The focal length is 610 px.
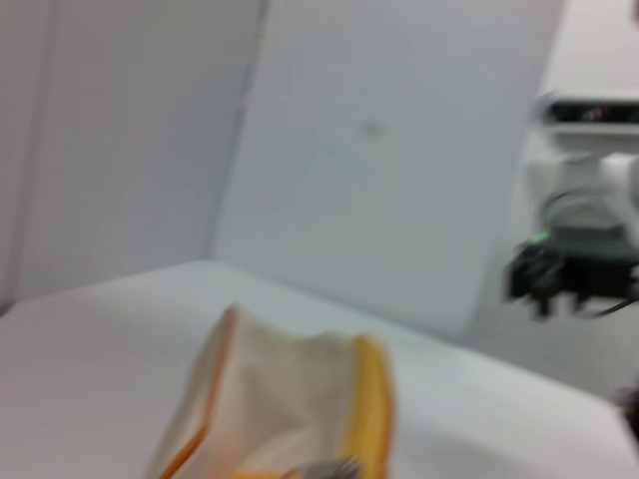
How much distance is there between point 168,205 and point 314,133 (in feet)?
0.841

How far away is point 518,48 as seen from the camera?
813mm

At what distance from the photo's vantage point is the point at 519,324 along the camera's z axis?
3.413ft

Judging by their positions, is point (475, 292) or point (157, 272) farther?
point (475, 292)

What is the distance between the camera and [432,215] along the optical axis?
0.868m

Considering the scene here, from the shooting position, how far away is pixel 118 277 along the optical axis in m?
0.708

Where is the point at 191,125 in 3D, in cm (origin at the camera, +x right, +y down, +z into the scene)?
(-15.2, -14.7, 76.4)

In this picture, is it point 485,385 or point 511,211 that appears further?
point 511,211

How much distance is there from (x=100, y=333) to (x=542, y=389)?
0.509m

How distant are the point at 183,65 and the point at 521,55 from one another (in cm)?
44.1

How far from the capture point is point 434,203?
0.865m

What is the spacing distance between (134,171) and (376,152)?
35.7 cm

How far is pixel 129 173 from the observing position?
67.5 cm

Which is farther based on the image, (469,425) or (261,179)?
(261,179)

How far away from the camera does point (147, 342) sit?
550 mm

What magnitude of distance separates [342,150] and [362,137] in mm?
35

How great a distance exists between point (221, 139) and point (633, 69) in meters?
0.852

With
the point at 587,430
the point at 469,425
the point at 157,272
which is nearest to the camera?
the point at 469,425

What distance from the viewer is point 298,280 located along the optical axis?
929mm

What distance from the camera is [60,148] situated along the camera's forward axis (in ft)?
1.850

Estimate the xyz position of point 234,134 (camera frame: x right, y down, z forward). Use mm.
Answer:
(-114, -158, 886)

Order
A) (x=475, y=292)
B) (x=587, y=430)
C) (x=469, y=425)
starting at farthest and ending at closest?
1. (x=475, y=292)
2. (x=587, y=430)
3. (x=469, y=425)

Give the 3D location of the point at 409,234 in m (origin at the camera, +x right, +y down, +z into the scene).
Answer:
(0.141, -0.012, 0.880)
